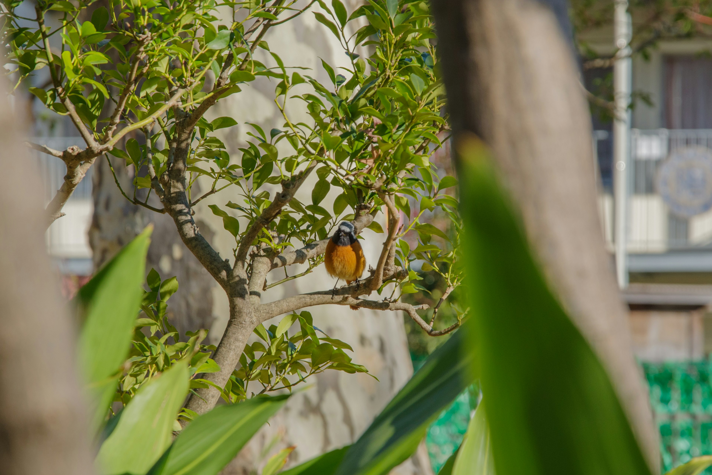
<question>If I'm looking through this camera, how far away is the bare branch at pixel x=324, y=297?</question>
<answer>The camera is 1.318m from the bare branch at pixel x=324, y=297.</answer>
<question>If I'm looking through this camera, how far away is the green leaf at pixel x=110, y=316?</question>
<answer>The camera is 0.797m from the green leaf at pixel x=110, y=316.</answer>
<question>Please check if the bare branch at pixel x=324, y=297's width goes beyond 0.048m. Reply YES or NO.</question>
<answer>NO</answer>
